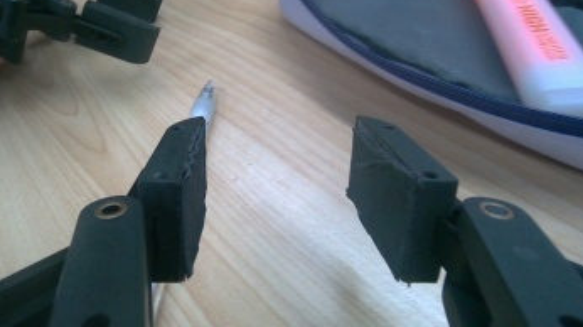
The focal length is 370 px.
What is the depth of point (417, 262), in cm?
7.4
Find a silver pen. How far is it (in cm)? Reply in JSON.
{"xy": [206, 101], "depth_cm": 18.6}
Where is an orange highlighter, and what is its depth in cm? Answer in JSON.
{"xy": [558, 80], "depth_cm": 13.8}
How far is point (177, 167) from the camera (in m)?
0.075
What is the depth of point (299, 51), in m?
0.213
